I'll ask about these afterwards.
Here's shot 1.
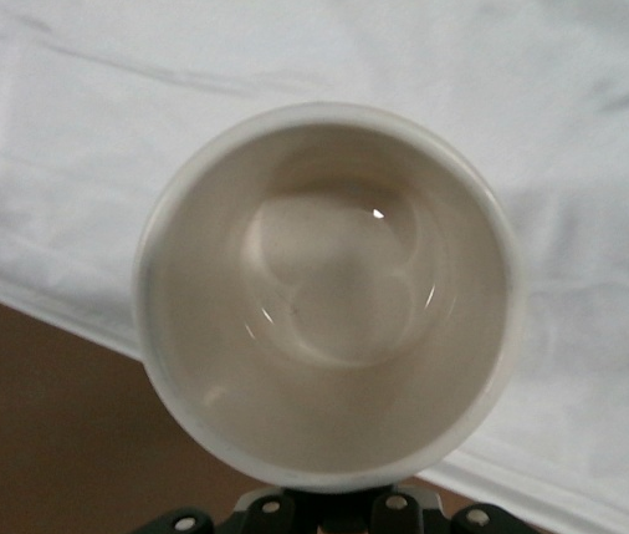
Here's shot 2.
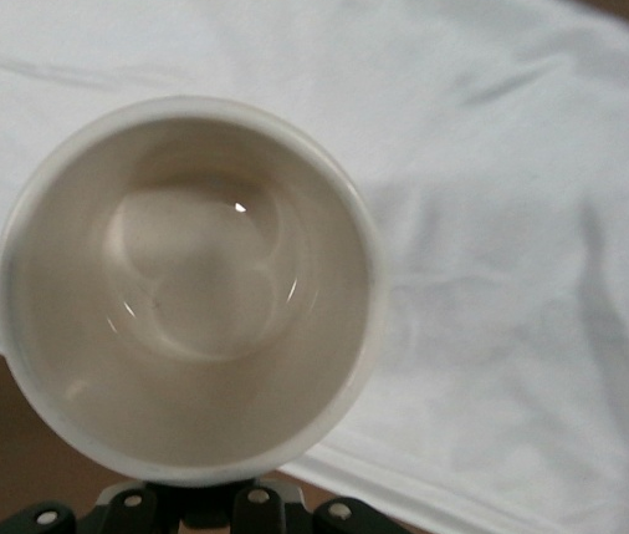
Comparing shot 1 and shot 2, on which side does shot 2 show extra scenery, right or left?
right
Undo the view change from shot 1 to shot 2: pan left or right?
left
